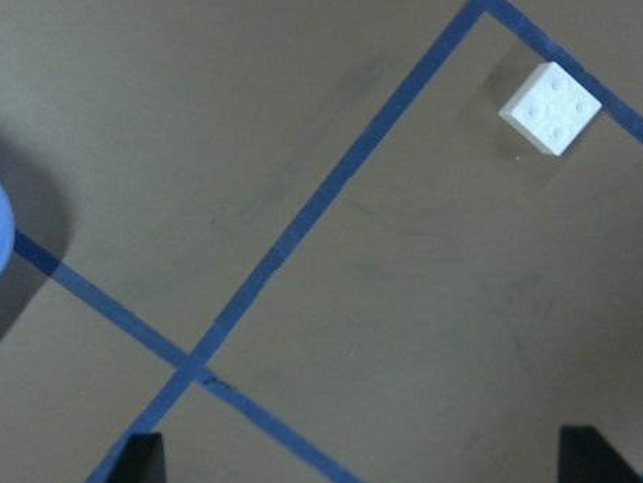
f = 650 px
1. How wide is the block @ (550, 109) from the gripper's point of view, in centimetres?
3.6 cm
